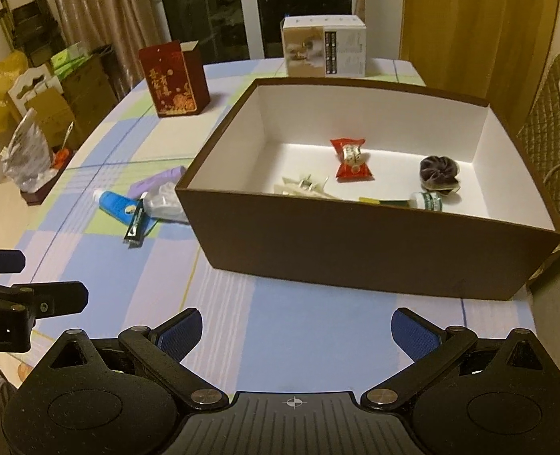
The dark green lip-balm tube @ (133, 224) and the brown box @ (355, 242): which is further from the camera?
dark green lip-balm tube
Does the camera see the blue tube @ (115, 204) from a shorter distance than the white clip @ (303, 186)? Write 1 for yes and 0 for no.
0
Given 50 centimetres, is the red candy packet @ (353, 160) nearer the camera than that? Write 1 for yes and 0 for no.
1
Quick one: depth of the small green-and-white tube @ (427, 200) in centimeters? Just the number.
31.7
How far into the scene is the dark scrunchie @ (439, 172), counting from the camera in centimeters? Just the number.
34.8
What's the distance between the brown box @ (355, 242) and the dark green lip-balm tube @ (133, 224) in centimeters? Just the number.
28.5
Estimate the distance from the camera to the spot at pixel (140, 297). Answer in centimeters. Just the number.
31.3
